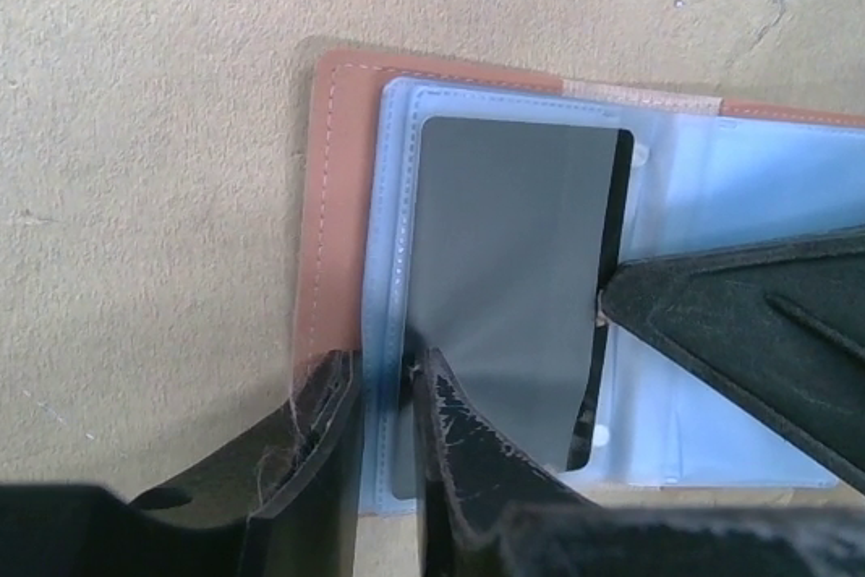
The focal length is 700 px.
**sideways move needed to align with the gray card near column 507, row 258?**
Right by 2.6 cm

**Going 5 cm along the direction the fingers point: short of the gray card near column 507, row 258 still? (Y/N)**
N

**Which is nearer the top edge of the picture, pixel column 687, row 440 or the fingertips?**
The fingertips

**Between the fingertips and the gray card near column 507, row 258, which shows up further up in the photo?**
The gray card near column 507, row 258

